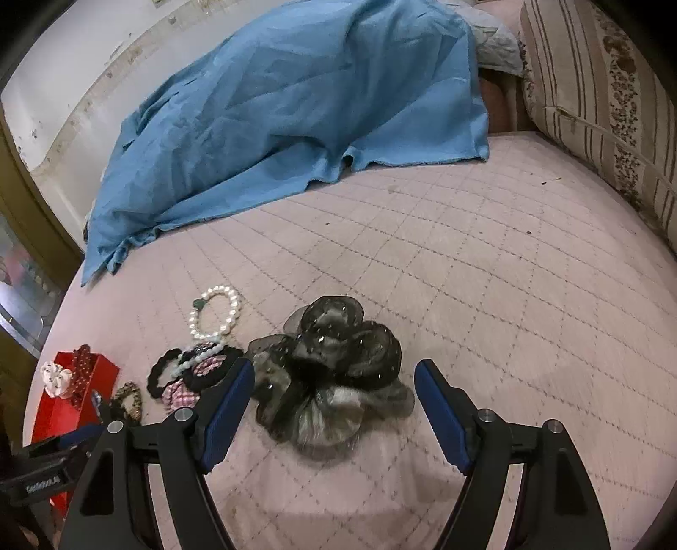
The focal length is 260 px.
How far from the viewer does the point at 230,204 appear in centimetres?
39.5

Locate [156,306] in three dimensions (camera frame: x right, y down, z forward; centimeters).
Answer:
(-23.6, 2.0, 28.7)

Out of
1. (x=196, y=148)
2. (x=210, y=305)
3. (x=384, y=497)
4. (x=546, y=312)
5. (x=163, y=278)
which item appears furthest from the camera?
(x=196, y=148)

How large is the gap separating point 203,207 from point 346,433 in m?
0.442

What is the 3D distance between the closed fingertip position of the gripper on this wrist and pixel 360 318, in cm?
3.0

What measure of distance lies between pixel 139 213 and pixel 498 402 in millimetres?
644

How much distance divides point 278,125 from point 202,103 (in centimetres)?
15.2

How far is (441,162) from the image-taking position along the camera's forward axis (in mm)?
302

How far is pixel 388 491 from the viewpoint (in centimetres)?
11.0

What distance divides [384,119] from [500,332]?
1.190 ft

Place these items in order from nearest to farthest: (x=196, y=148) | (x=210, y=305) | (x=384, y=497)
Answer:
1. (x=384, y=497)
2. (x=210, y=305)
3. (x=196, y=148)

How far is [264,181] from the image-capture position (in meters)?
0.385

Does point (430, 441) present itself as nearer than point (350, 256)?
Yes

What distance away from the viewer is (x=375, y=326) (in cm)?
12.8

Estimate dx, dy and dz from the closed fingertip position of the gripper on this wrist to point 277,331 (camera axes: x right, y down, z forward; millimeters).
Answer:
(-47, -4, 79)

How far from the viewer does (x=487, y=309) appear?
162mm

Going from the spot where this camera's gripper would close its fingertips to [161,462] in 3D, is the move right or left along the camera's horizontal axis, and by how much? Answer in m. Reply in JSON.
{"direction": "left", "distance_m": 0.048}

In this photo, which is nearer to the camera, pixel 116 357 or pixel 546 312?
pixel 546 312

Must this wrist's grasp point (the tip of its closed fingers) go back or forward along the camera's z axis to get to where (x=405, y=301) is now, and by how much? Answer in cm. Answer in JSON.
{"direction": "forward", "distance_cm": 6.0}

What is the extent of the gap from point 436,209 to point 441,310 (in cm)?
12.5

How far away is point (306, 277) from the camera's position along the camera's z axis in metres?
0.237

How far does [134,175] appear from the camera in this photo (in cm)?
39.3

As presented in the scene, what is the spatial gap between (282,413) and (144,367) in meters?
0.209

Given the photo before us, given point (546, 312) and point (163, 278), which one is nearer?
point (546, 312)

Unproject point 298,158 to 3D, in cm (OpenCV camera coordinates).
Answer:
(-5.7, -21.7, 38.0)

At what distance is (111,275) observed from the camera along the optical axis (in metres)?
0.424

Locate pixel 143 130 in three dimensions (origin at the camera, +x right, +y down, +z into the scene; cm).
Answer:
(-51.9, -43.9, 45.9)
